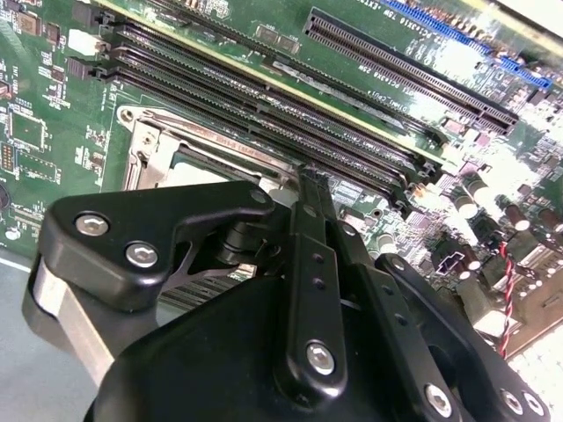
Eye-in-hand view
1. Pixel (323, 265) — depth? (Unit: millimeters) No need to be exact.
93 mm
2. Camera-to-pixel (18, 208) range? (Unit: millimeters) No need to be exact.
193 mm
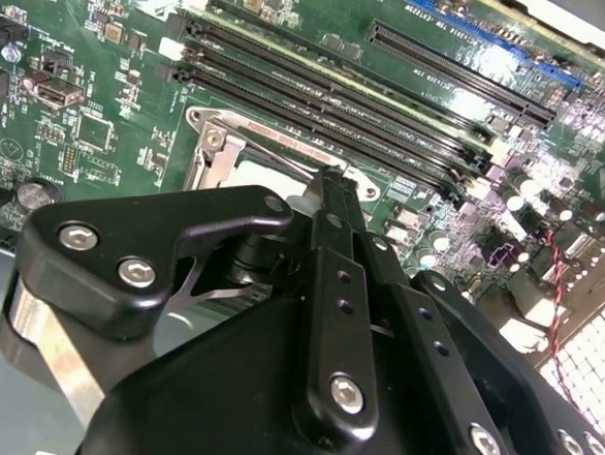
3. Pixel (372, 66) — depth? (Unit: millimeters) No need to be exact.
178 mm
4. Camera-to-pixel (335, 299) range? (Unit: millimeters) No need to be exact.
86 mm
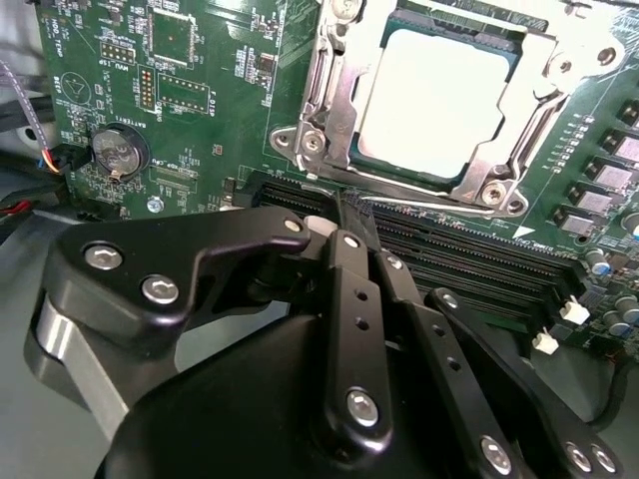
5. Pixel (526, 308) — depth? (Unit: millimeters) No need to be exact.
176 mm
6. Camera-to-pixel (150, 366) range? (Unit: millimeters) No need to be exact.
70 mm
